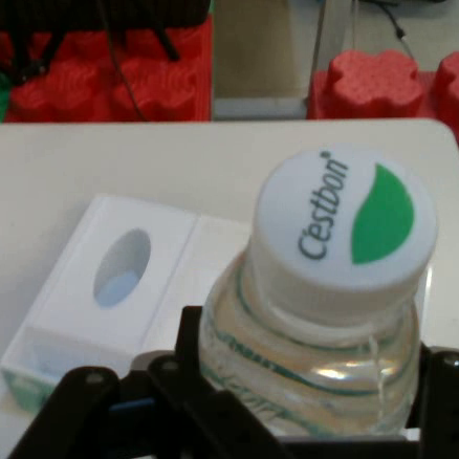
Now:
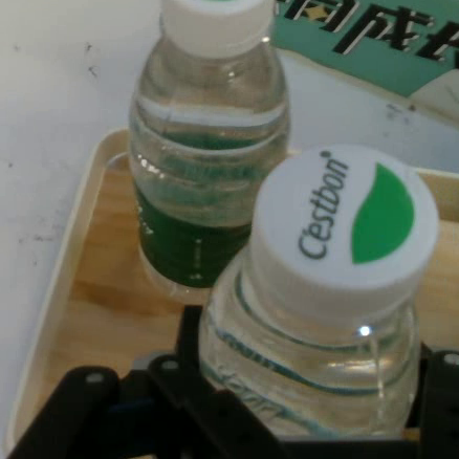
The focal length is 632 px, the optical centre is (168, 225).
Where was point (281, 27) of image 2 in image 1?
hidden
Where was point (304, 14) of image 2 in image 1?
hidden
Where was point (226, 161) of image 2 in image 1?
out of view
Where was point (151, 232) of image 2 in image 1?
out of view
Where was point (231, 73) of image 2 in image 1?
out of view
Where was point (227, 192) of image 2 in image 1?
out of view
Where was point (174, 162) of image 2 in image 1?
out of view
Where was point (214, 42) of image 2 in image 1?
out of view
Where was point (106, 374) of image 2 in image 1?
on the gripper
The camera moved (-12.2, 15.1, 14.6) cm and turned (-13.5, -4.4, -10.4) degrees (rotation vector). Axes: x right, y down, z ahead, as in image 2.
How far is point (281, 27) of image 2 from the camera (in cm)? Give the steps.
Match in image 1: hidden, so can't triangulate
Depth ≈ 39.9 cm
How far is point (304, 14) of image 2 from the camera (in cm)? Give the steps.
Match in image 1: hidden, so can't triangulate
Depth ≈ 38.1 cm
